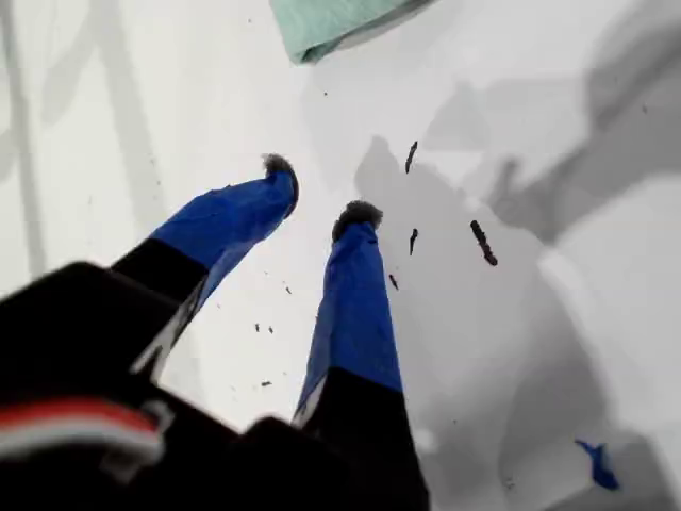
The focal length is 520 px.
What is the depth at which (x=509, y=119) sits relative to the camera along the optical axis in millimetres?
155

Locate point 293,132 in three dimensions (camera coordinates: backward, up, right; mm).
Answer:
(-205, 49, -17)

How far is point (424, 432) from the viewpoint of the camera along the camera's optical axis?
19.1 cm

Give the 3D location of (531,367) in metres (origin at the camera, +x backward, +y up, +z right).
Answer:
(-0.163, -0.035, 0.060)

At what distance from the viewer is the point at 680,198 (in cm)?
13.0

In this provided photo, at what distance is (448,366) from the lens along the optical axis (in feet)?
0.59

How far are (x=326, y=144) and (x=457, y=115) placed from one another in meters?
0.05

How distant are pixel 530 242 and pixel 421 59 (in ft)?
0.22

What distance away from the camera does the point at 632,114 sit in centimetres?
13.4

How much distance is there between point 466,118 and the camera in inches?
6.39

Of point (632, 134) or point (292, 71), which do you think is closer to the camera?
point (632, 134)

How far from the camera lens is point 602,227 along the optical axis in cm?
14.4

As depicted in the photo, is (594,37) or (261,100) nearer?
(594,37)

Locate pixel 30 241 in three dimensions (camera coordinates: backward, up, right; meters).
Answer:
(-0.382, 0.011, -0.223)

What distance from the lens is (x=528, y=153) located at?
153mm

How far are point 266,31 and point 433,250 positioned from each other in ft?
0.35

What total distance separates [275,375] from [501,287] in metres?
0.12

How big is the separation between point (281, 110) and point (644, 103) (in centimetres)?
12.5

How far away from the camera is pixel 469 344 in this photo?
0.573 ft

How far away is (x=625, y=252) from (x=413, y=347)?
0.08m
